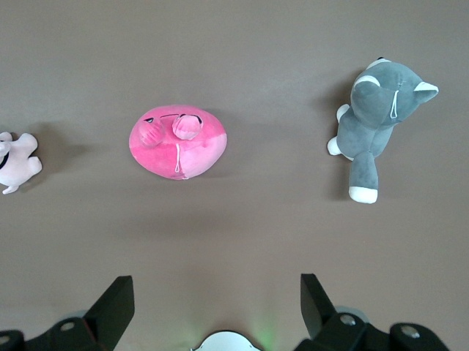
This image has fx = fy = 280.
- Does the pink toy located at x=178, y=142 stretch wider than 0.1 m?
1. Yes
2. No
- 1
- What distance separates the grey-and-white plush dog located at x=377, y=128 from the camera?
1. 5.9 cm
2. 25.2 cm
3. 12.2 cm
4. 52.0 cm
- 4
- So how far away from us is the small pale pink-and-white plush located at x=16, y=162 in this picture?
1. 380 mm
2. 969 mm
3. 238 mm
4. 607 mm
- 4
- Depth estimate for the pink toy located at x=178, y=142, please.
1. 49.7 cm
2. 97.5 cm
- 1
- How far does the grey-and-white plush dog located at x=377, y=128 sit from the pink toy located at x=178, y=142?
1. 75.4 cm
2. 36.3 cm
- 2
